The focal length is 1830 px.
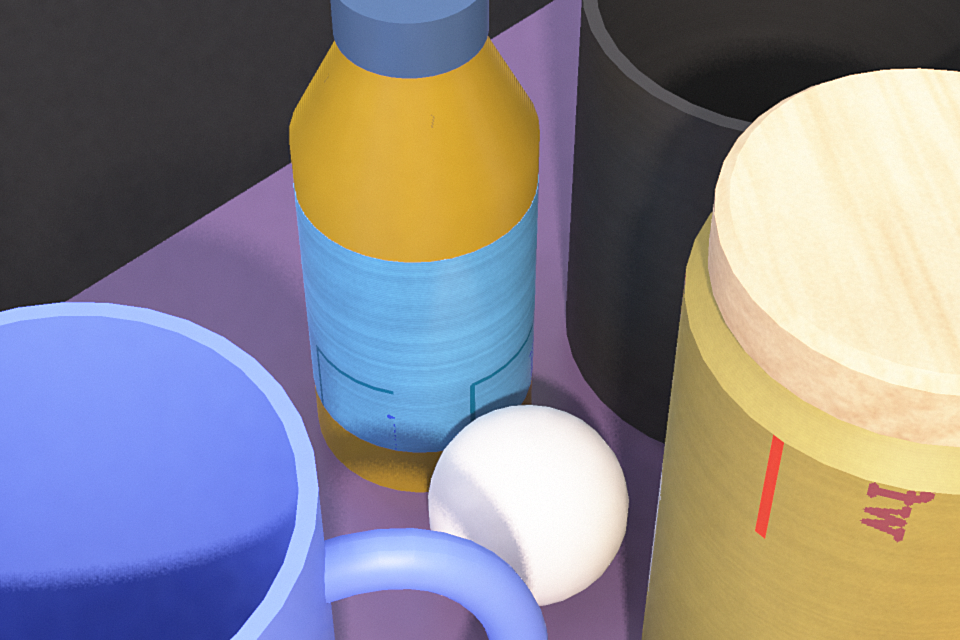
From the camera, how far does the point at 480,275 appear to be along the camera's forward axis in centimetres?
37.2

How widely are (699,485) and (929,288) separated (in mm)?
55

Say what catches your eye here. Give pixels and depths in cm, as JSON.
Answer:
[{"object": "ball", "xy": [534, 496], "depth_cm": 37.0}]

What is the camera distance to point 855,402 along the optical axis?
25.5 centimetres

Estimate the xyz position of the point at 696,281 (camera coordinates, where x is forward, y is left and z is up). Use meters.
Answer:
(0.284, -0.034, 0.006)

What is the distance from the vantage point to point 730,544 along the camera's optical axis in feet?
0.957

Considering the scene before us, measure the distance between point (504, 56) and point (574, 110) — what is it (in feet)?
0.099

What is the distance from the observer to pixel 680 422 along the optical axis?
0.296m

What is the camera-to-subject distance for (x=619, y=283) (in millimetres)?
405

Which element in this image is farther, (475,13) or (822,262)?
(475,13)

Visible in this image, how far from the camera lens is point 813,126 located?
28.1 centimetres

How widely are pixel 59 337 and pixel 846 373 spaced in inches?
5.20

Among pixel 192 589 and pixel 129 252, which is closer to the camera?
pixel 192 589

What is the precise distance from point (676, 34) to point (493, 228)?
0.096 m

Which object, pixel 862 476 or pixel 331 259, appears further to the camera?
pixel 331 259

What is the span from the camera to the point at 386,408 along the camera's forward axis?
0.399 meters

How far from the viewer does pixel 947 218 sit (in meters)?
0.268

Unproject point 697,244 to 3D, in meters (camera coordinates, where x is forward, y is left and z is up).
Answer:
(0.291, -0.035, 0.012)
